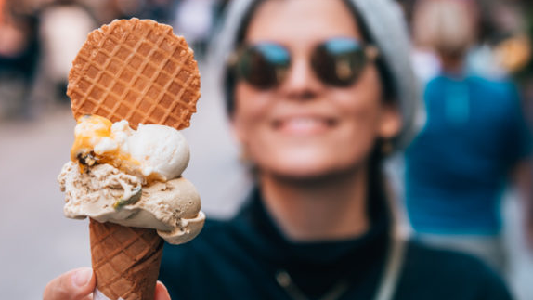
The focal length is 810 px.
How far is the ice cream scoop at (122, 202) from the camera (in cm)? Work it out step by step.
Opposite edges: (61, 190), (205, 216)
Real span ≈ 19.7 cm
Apparent span = √((205 − 61)² + (216 − 190)²) = 146 px
Distance from the camera = focal length × real span ÷ apparent span = 810 × 19.7 ÷ 146 = 109.3 cm
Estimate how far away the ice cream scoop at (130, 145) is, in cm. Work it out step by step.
Opposite edges: (73, 142), (189, 160)
Real span ≈ 16.2 cm
Apparent span = √((189 − 73)² + (160 − 142)²) = 117 px
Distance from the camera = focal length × real span ÷ apparent span = 810 × 16.2 ÷ 117 = 112.2 cm
